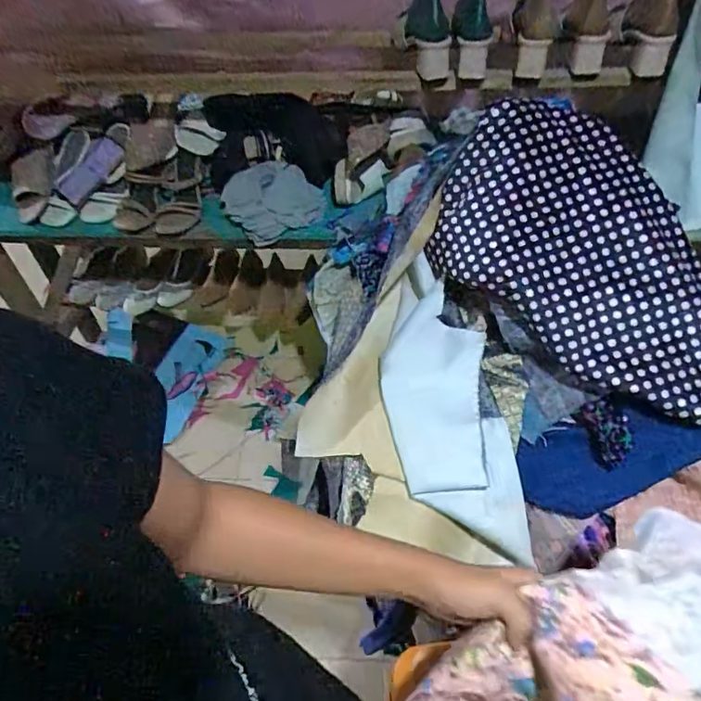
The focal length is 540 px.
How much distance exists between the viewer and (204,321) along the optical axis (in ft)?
5.810

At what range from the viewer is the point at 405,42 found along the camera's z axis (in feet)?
3.289

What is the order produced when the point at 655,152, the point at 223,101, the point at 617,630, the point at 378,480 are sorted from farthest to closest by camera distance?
the point at 223,101, the point at 655,152, the point at 378,480, the point at 617,630

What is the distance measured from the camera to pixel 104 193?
119.4cm

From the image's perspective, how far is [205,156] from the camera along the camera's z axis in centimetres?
123.6

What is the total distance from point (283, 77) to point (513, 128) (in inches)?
20.75

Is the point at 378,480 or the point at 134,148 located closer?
the point at 378,480

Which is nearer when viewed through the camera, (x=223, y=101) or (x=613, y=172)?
(x=613, y=172)

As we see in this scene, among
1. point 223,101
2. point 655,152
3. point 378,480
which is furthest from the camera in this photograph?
point 223,101

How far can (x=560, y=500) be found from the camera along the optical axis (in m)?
0.750

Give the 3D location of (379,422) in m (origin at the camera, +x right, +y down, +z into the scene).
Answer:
(0.042, 0.104, 0.782)

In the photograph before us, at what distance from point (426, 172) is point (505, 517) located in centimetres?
56.5

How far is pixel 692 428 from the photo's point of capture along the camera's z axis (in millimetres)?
719

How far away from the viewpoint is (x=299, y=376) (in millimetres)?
1674

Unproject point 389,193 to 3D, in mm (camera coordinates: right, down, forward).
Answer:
(72, -286, 985)

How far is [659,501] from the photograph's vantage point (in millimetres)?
764

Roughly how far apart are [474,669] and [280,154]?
106.9 centimetres

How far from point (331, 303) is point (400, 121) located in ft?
1.351

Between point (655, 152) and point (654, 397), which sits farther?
point (655, 152)

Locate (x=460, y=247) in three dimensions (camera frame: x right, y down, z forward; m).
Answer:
(0.157, -0.148, 0.772)

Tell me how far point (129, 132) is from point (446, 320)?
86.8cm

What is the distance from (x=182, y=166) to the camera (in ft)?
3.868

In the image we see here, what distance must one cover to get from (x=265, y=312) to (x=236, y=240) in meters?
0.577
